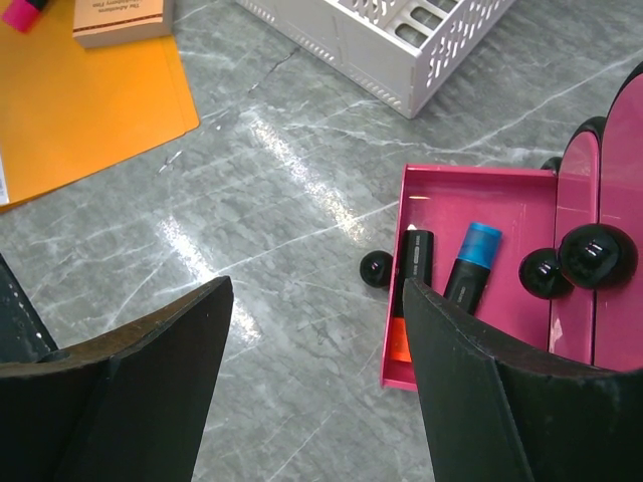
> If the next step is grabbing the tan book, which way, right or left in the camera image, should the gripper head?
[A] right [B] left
B
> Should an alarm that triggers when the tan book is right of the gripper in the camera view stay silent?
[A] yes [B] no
A
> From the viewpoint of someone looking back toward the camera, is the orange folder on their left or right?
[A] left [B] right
B
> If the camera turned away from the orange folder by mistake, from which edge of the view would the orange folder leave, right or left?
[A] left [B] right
A
